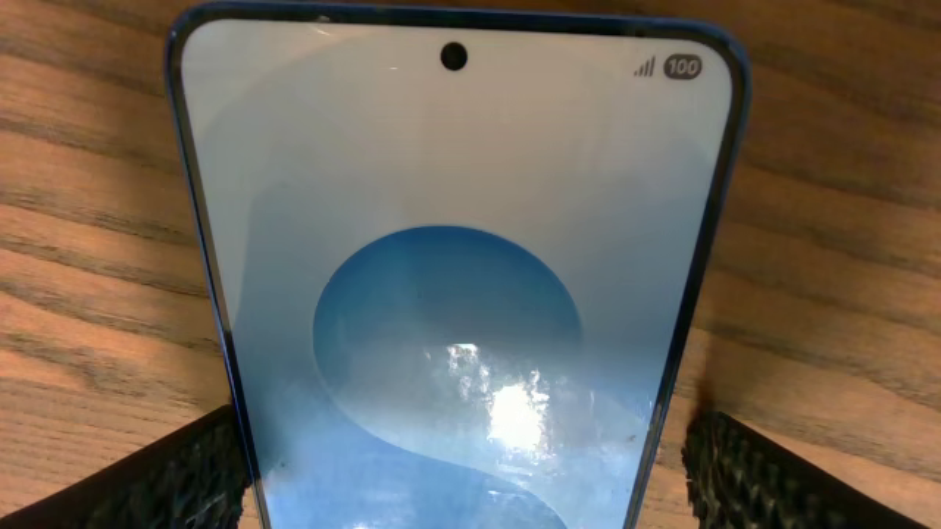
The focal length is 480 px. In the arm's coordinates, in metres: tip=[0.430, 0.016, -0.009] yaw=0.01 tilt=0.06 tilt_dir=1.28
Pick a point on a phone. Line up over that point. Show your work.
Phone: at (459, 163)
Going straight down, the gripper lands at: (469, 434)
Offset right in the image ≈ -0.002 m
Offset up in the image ≈ 0.055 m
Image right, in the arm's axes = (cos(yaw), sin(yaw)) = (cos(0.01), sin(0.01)) = (1.000, 0.010)
Image up, in the arm's axes = (-sin(yaw), cos(yaw)) = (-0.010, 1.000)
Move = offset right × image right + offset up × image up = -0.002 × (1.000, 0.010) + 0.055 × (-0.010, 1.000) = (-0.003, 0.055) m
Target = tip + move = (0.430, 0.016) + (-0.003, 0.055) = (0.427, 0.071) m
Length of the move = √((-0.003)² + 0.055²) = 0.055 m
Lined up before moving (within 0.02 m)? 0.055 ≥ 0.02, so no
